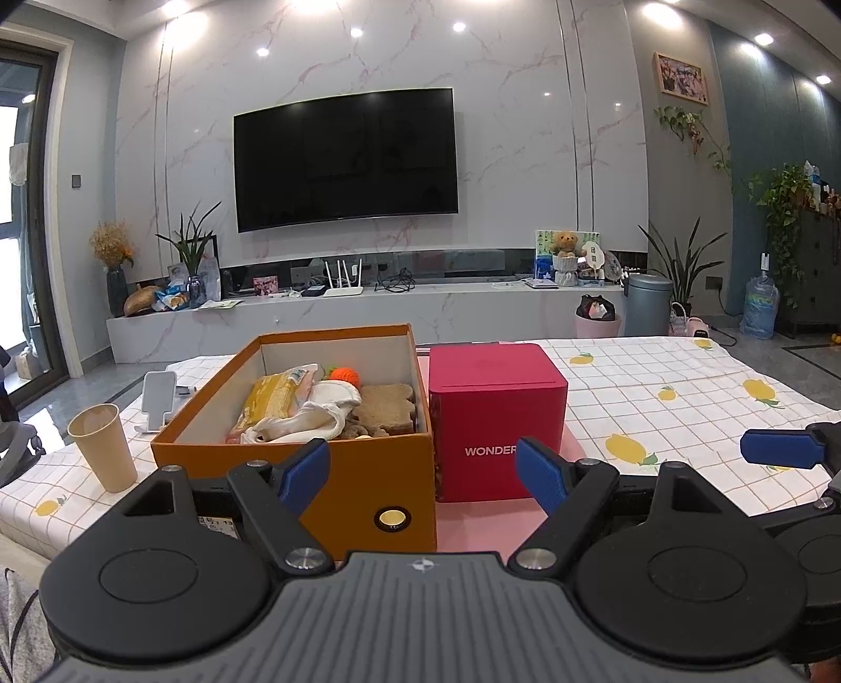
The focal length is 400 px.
Input: Looking at the picture, what's the actual width of the red box?
Output: Around 11.6 cm
Input: Say the depth of the red box.
Output: Around 32.4 cm
